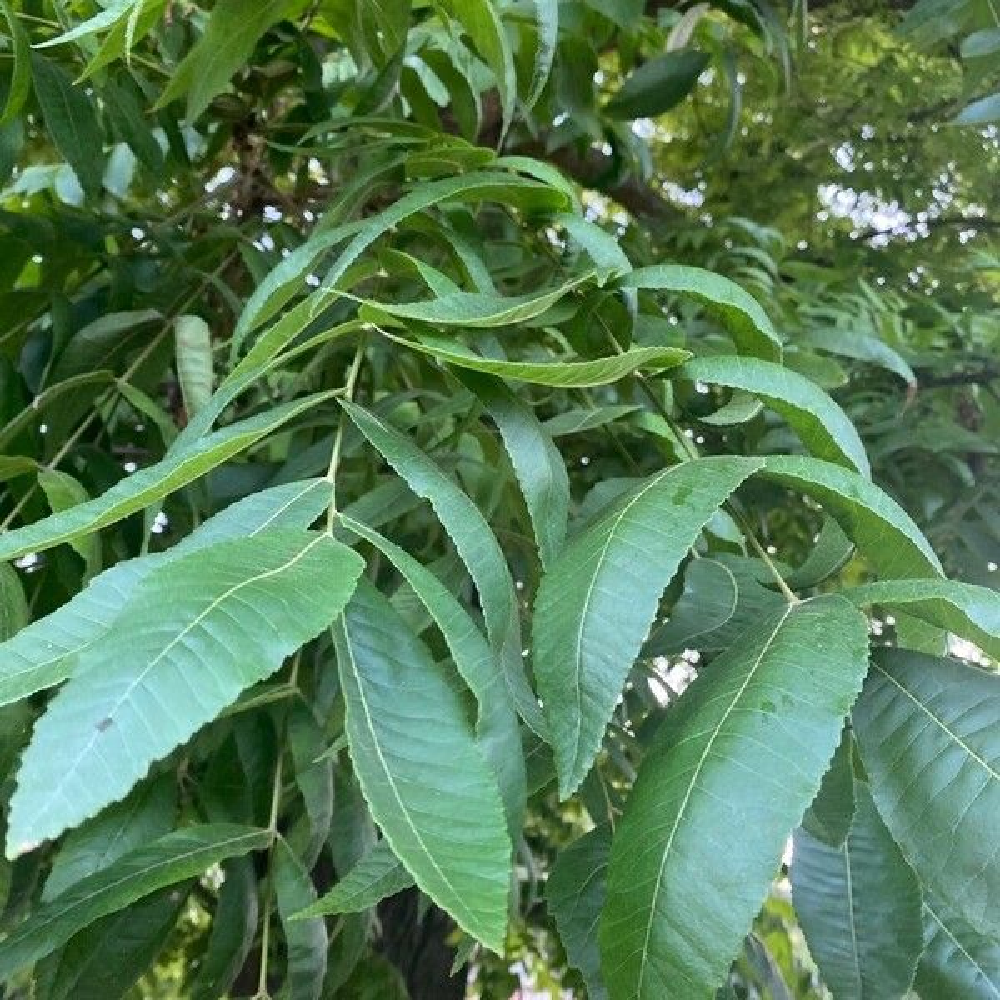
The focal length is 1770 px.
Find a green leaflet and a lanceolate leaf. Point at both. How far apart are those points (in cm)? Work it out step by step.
Green leaflet: at (424, 765), depth ≈ 44.8 cm
Lanceolate leaf: at (727, 797), depth ≈ 43.2 cm
Gap across the image ≈ 7.5 cm
Depth gap = 44.8 - 43.2 = 1.6 cm
Straight-line distance = sqrt(gap across the image^2 + depth gap^2) = sqrt(7.5^2 + 1.6^2) = 7.7 cm
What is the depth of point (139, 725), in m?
0.400
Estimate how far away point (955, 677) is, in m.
0.487
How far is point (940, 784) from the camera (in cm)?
46.3
